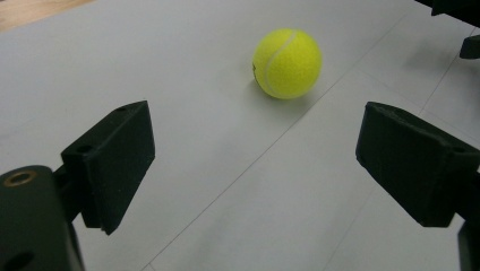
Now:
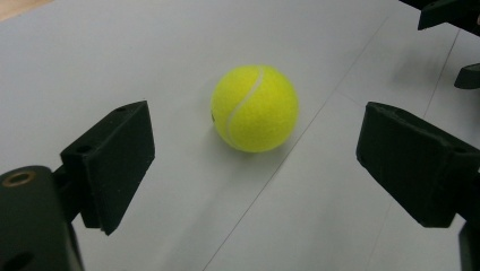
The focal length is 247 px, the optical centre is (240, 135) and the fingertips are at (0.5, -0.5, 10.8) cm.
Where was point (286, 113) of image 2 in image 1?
[312, 61]
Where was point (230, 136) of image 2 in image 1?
[267, 78]
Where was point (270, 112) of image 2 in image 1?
[299, 59]
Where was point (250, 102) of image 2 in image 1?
[285, 50]
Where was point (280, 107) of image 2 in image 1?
[307, 56]
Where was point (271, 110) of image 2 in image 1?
[300, 57]
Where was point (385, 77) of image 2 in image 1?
[399, 60]
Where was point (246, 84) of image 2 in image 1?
[282, 38]
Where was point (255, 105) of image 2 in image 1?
[288, 52]
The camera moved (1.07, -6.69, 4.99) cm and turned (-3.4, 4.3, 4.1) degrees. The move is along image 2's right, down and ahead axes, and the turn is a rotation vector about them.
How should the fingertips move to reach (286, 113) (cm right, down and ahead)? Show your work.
Match in image 1: (312, 61)
Lens distortion: small
Without the rotation = (312, 61) rotated by (3.4, -4.3, -4.1) degrees = (288, 42)
Shift in y = 42 - 113 = -71 px
Pixels from centre = 42 - 135 = -93 px
Depth = (focal length · move down - pixels from centre · move ahead) / shift = (247 · (-6.69) - (-93) · 4.99) / (-71) = (-1652.43 - (-464.07)) / (-71) = -1188.36 / (-71) = 16.7 cm
Right of the camera = (x - centre x) · depth / focal length = (286 - 240) · 16.7 / 247 = 3.1 cm
Down from the camera = (y - centre y) · depth / focal length = (113 - 135) · 16.7 / 247 = -1.5 cm
Offset = (right, down, depth) - fingertips = (3.1, -1.5, 16.7) - (0.5, -0.5, 10.8) = (2.6, -1.0, 5.9) cm
Would closing now pinch that exact spot? no
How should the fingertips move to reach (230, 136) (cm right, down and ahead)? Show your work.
Match in image 1: (267, 78)
Lens distortion: small
Without the rotation = (267, 78) rotated by (3.4, -4.3, -4.1) degrees = (244, 61)
Shift in y = 61 - 136 = -75 px
Pixels from centre = 61 - 135 = -74 px
Depth = (focal length · move down - pixels from centre · move ahead) / shift = (247 · (-6.69) - (-74) · 4.99) / (-75) = (-1652.43 - (-369.26)) / (-75) = -1283.17 / (-75) = 17.1 cm
Right of the camera = (x - centre x) · depth / focal length = (230 - 240) · 17.1 / 247 = -0.7 cm
Down from the camera = (y - centre y) · depth / focal length = (136 - 135) · 17.1 / 247 = 0.1 cm
Offset = (right, down, depth) - fingertips = (-0.7, 0.1, 17.1) - (0.5, -0.5, 10.8) = (-1.2, 0.6, 6.3) cm
Would closing now pinch that exact spot? no
